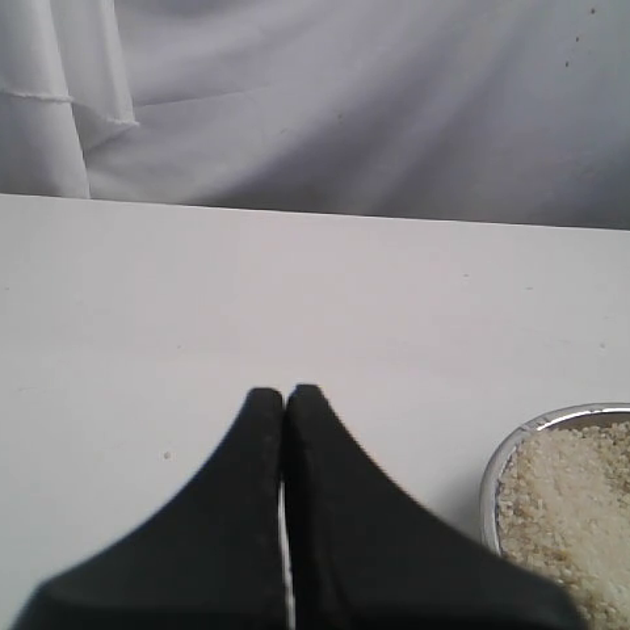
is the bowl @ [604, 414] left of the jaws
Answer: No
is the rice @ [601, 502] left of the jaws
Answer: No
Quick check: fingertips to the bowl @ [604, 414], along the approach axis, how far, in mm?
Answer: Roughly 209 mm.
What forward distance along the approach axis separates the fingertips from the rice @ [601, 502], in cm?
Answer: 16.9 cm or so.
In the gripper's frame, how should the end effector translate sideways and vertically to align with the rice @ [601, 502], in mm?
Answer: The gripper should go 161 mm to the right and 146 mm down.
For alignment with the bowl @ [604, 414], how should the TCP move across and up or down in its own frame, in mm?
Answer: To line the gripper up with the bowl @ [604, 414] in its own frame, it should move 176 mm to the right and 119 mm down.
